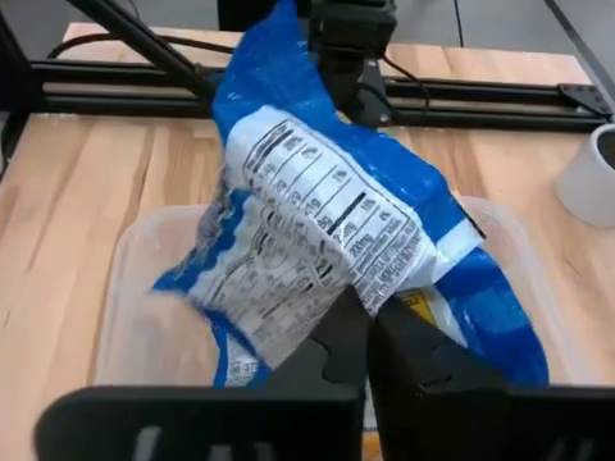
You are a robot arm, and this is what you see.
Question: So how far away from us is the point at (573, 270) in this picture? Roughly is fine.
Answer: 45 centimeters

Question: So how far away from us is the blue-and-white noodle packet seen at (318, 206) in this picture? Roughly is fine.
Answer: 10 centimeters

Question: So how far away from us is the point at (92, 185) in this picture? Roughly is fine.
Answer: 47 centimeters

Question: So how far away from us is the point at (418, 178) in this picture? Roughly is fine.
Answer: 10 centimeters

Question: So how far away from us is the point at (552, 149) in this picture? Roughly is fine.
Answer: 56 centimeters

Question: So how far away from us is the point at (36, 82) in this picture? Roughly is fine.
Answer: 50 centimeters

